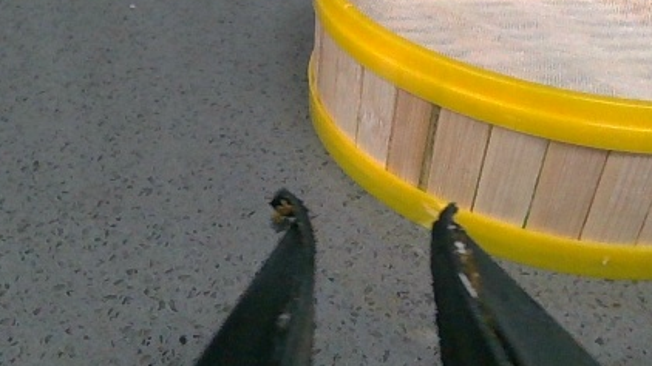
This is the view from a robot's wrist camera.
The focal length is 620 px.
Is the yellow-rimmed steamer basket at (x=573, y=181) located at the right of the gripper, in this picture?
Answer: Yes
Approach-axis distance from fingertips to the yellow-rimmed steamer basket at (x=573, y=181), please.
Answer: 0.077 m
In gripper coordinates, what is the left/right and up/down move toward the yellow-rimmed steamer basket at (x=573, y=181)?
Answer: 0.074 m right / 0.046 m down
